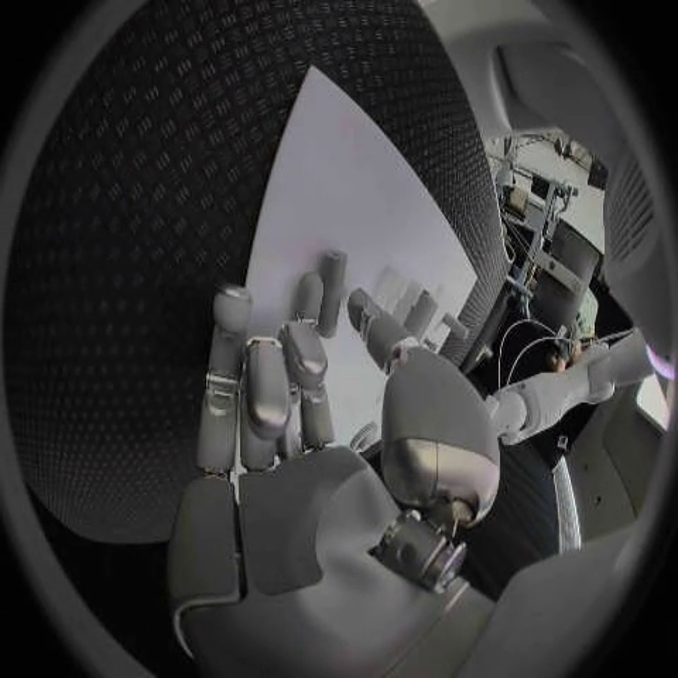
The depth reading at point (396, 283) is 6.3 inches.
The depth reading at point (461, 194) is 6.4 inches.
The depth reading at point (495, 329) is 43.9 inches.
